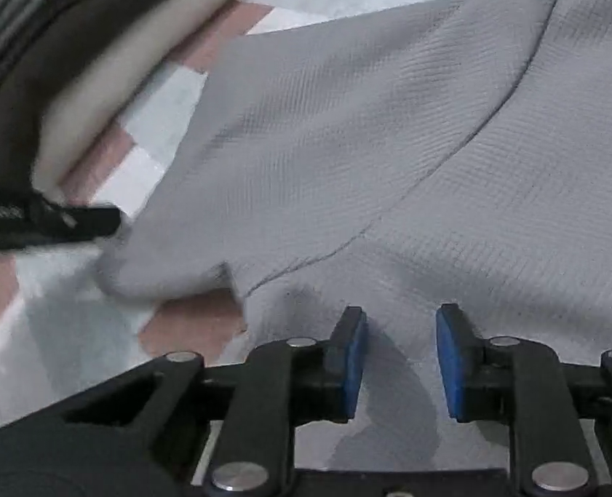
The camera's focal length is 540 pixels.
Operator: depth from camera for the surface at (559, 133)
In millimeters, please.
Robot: Around 161 mm
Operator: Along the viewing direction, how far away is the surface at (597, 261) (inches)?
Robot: Around 5.2 in
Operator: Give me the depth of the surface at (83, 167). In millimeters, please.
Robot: Around 386 mm
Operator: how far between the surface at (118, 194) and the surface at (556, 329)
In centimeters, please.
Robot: Around 28.2 cm
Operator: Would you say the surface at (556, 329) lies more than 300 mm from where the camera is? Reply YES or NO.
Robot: NO
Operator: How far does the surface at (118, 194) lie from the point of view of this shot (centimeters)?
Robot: Around 33.5 cm
